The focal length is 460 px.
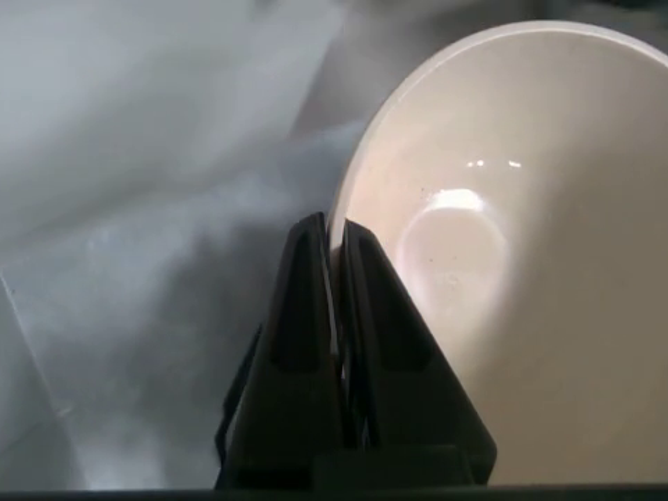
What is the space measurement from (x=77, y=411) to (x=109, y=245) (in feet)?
0.827

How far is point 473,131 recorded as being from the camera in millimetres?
179

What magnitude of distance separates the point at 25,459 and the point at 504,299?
61.1 cm

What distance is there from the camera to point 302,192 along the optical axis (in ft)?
2.464

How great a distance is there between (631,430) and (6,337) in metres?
0.694

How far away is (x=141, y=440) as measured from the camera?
667 mm

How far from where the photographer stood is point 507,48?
0.146 meters

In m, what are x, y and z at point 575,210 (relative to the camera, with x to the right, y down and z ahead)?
(0.101, -0.017, 0.198)

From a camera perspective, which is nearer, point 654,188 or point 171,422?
point 654,188

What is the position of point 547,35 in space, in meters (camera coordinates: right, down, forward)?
(0.066, -0.066, 0.146)

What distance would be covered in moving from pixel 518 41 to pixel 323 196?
0.624 meters

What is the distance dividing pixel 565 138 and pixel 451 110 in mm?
54

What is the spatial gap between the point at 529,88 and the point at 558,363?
10.8 centimetres

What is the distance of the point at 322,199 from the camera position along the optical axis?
0.762 meters

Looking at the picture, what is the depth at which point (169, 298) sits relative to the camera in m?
0.686

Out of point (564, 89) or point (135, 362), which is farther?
point (135, 362)

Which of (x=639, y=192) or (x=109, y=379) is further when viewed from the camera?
(x=109, y=379)

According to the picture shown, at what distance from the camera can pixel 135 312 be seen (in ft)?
2.201

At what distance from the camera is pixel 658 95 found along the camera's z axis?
168 mm

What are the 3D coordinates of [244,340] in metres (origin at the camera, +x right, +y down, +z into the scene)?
(-0.144, 0.144, 0.719)

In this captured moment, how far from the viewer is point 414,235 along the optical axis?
0.624ft
